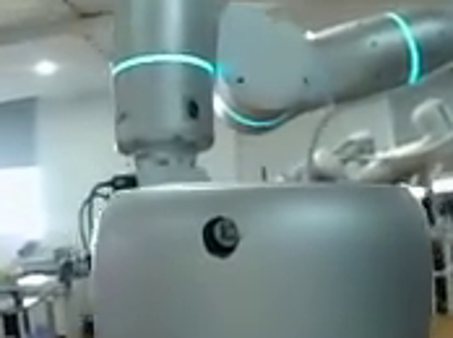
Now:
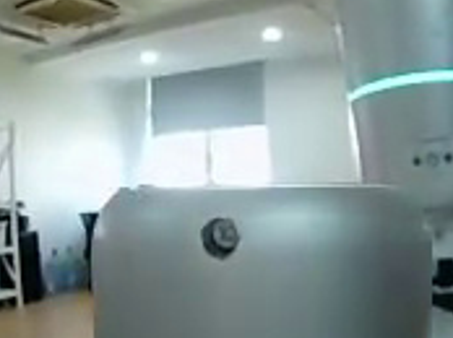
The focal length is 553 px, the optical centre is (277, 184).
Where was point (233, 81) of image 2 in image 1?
[5, 120]
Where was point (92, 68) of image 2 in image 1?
out of view
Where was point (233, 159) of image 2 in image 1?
[6, 205]
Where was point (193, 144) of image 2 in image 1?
out of view
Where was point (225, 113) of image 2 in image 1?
out of view
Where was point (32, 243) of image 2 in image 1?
out of view
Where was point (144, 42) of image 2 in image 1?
out of view
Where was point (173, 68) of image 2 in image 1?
out of view
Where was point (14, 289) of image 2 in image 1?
out of view
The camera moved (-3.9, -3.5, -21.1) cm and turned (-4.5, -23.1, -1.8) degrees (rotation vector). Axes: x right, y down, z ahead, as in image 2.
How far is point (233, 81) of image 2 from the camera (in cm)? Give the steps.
Same point in image 1: (5, 120)
Lens distortion: too large to triangulate
Estimated depth: about 557.2 cm
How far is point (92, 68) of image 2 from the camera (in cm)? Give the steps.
Same point in image 1: out of view, so can't triangulate
Estimated depth: about 553.7 cm
